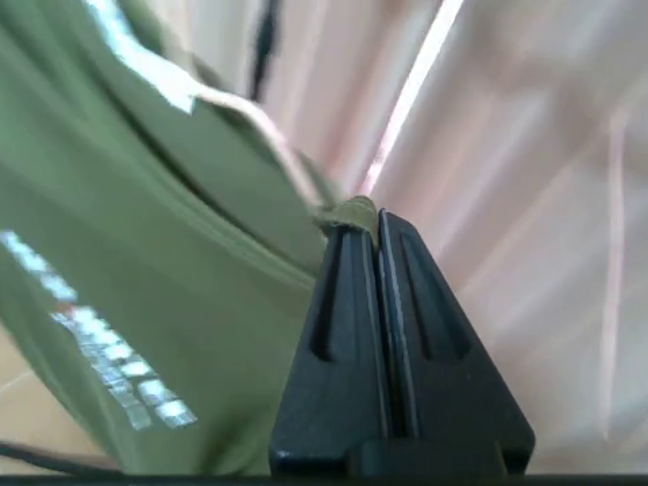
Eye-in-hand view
range to the spot at <532, 215>: 64.9 centimetres.
lens-to-spot at <621, 245> distance: 58.6 centimetres.
sensor-to-spot at <531, 247> distance: 68.2 centimetres.
